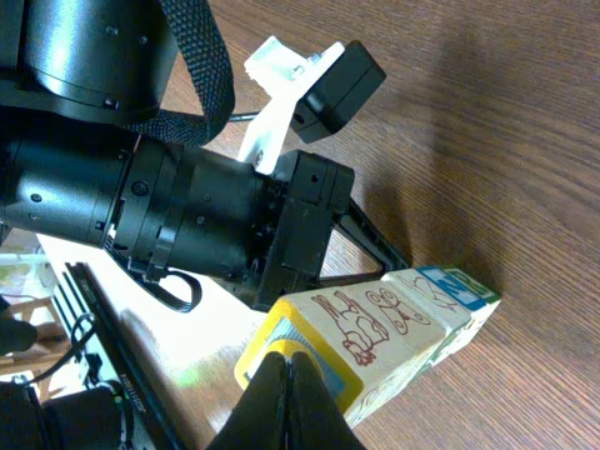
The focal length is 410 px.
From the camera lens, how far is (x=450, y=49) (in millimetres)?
230

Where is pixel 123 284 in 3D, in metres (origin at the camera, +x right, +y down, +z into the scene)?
(-0.187, 0.063, 0.422)

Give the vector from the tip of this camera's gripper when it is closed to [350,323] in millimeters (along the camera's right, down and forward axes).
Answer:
(17, -7, 20)

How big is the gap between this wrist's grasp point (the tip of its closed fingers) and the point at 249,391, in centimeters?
2.4

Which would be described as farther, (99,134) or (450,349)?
(450,349)

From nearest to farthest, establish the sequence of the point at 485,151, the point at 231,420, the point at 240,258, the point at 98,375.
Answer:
the point at 231,420
the point at 240,258
the point at 485,151
the point at 98,375

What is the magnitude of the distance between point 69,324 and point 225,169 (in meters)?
0.39

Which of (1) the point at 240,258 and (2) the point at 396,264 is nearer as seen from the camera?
(1) the point at 240,258

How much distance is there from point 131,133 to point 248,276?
0.07 m

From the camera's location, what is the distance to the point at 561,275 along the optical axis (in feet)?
0.63

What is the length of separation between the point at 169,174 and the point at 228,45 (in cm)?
22.5

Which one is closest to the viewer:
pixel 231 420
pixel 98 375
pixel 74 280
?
pixel 231 420

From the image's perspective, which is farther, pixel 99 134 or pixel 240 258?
pixel 240 258

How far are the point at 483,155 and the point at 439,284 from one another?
0.08m

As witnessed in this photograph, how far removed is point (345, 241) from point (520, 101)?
124 mm

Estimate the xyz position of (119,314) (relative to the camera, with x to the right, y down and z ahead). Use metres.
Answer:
(-0.193, 0.095, 0.426)

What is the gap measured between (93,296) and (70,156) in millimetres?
351

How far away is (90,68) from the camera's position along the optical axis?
0.393 ft

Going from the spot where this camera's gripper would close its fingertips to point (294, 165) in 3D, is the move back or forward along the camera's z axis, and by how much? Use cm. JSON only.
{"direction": "forward", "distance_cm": 6.2}

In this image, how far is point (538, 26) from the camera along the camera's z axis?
204 millimetres

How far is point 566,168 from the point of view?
0.636ft

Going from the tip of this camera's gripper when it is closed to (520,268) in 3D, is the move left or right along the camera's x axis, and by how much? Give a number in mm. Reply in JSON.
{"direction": "right", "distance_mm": 113}

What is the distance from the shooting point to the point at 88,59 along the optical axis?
0.12 metres

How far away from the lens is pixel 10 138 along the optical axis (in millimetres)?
137

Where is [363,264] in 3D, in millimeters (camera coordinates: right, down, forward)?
(39, 25, 256)

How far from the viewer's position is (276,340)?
4.14 inches

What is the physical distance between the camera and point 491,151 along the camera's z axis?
214 mm
